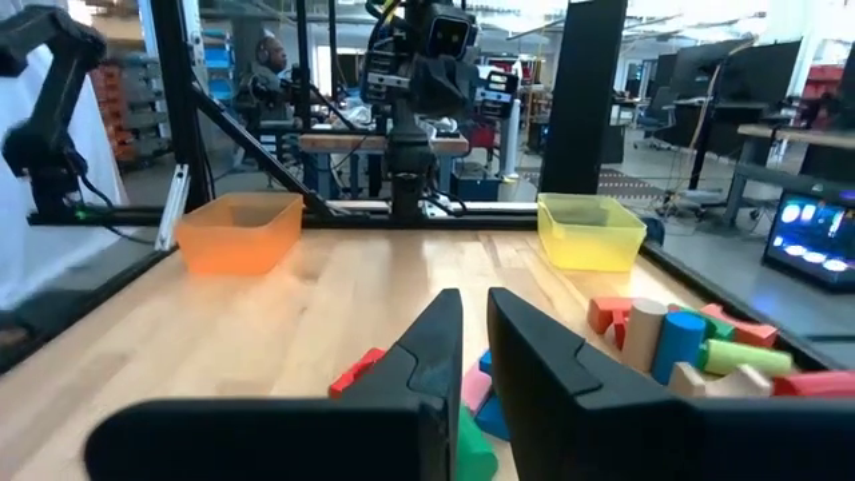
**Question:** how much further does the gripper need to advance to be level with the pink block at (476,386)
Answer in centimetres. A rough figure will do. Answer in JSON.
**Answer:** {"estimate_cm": 20}

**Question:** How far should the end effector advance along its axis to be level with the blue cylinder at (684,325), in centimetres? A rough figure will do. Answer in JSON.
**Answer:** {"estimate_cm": 22}

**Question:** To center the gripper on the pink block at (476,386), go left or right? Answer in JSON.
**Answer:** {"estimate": "right"}

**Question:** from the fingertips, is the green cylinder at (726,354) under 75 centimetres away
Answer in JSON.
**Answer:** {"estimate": true}

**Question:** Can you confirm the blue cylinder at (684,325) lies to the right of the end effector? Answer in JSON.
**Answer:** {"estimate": true}

